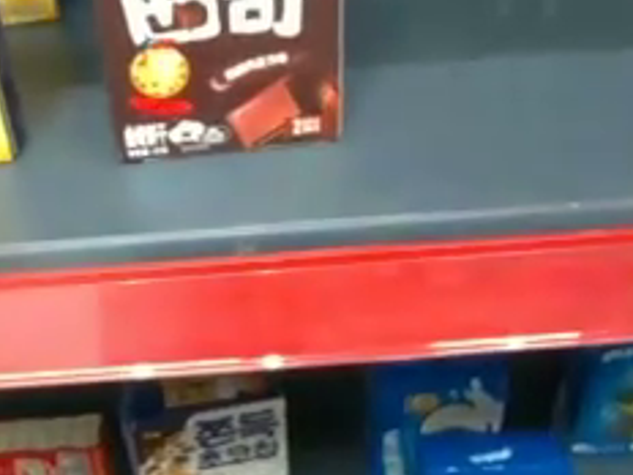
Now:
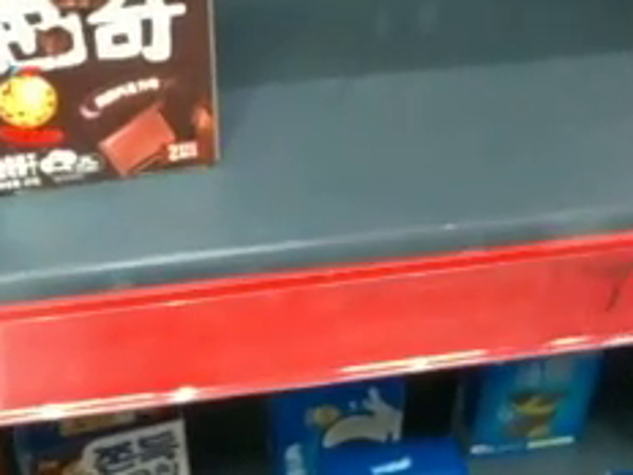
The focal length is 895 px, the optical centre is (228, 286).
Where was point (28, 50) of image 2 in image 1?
[165, 23]
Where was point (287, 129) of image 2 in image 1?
[408, 108]
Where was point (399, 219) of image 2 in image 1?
[520, 197]
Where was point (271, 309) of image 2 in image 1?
[389, 280]
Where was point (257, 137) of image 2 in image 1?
[381, 113]
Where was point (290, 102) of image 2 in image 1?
[411, 82]
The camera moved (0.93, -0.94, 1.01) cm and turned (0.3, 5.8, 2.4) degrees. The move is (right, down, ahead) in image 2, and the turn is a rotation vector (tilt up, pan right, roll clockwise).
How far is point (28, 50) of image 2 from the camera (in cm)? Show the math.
Same point in image 1: (165, 23)
Lens distortion: small
Without the rotation = (165, 23) rotated by (-0.3, -5.8, -2.4) degrees = (62, 30)
Shift in x = 62 − 28 = 34 px
Pixels from centre = 62 − 228 = -166 px
Depth = (focal length × move right − pixels from centre × move ahead) ÷ shift = (895 × 0.93 − (-166) × 1.01) ÷ 34 = (832.35 − (-167.66)) ÷ 34 = 1000.01 ÷ 34 = 29.4 cm
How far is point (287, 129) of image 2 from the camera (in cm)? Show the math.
Same point in image 1: (408, 108)
Lens distortion: small
Without the rotation = (408, 108) rotated by (-0.3, -5.8, -2.4) degrees = (308, 110)
Shift in x = 308 − 287 = 21 px
Pixels from centre = 308 − 228 = 80 px
Depth = (focal length × move right − pixels from centre × move ahead) ÷ shift = (895 × 0.93 − 80 × 1.01) ÷ 21 = (832.35 − 80.8) ÷ 21 = 751.55 ÷ 21 = 35.8 cm
